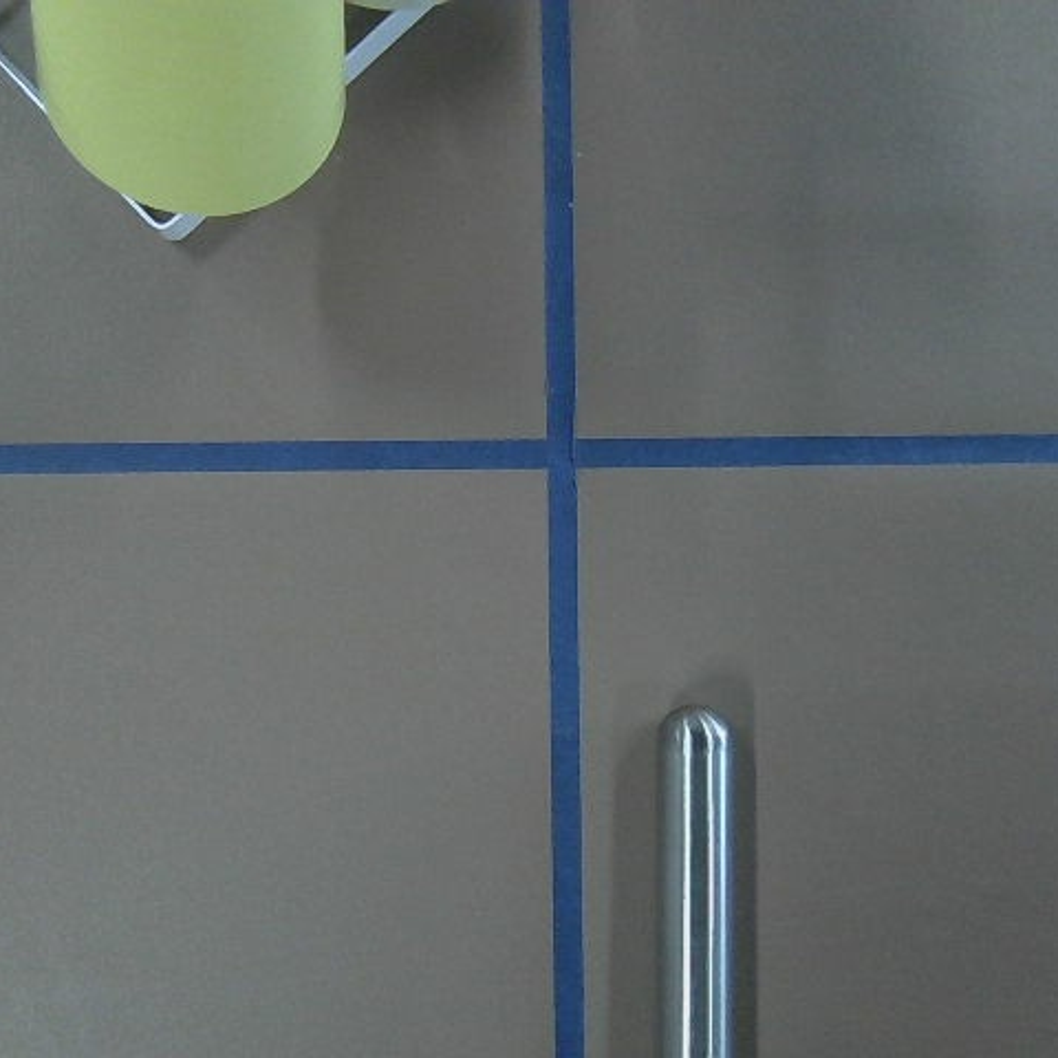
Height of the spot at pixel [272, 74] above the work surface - 11 cm
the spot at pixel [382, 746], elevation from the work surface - 0 cm
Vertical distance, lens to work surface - 35 cm
